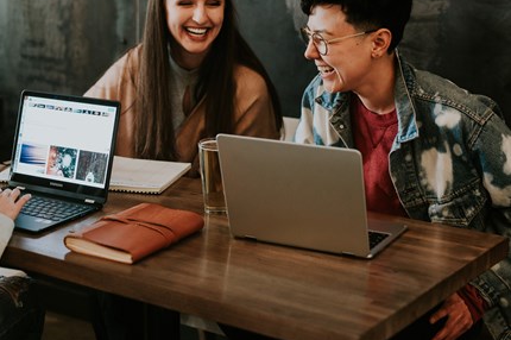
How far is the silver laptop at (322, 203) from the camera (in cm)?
185.4
